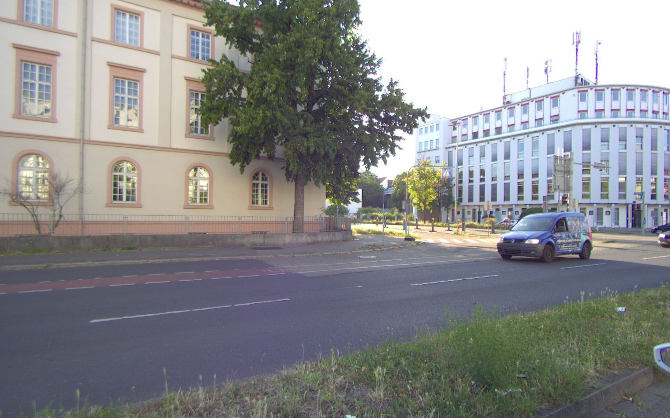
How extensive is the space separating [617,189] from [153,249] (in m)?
63.0

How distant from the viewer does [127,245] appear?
13964mm

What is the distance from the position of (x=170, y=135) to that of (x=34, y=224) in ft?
23.7

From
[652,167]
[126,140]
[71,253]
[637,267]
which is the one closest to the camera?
[637,267]

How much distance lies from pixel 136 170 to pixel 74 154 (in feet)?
8.64

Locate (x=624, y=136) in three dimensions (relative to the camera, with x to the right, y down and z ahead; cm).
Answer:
(4341, -1088, 5194)

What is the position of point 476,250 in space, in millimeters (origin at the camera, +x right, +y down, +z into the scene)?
(6471, 1761, 16003)

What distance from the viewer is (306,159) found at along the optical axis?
1642 cm

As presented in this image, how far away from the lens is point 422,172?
2060 inches

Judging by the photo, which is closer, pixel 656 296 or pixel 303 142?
pixel 656 296

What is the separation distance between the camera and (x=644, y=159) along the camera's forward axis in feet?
171

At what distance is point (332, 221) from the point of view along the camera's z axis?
20004 millimetres

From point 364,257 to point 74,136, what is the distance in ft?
49.0

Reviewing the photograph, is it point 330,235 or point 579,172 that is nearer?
point 330,235

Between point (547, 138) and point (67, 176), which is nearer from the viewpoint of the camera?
point (67, 176)

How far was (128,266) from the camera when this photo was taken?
10070mm

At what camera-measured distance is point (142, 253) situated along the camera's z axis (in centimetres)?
1257

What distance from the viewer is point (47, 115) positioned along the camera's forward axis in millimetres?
16096

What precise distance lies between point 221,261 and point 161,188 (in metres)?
9.07

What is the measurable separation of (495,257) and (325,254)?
21.6 ft

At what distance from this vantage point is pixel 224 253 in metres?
13.3

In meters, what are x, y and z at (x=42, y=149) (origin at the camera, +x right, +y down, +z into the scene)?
(-13.63, -2.75, 15.88)

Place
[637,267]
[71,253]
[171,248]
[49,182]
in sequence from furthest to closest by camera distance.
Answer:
[49,182]
[171,248]
[71,253]
[637,267]
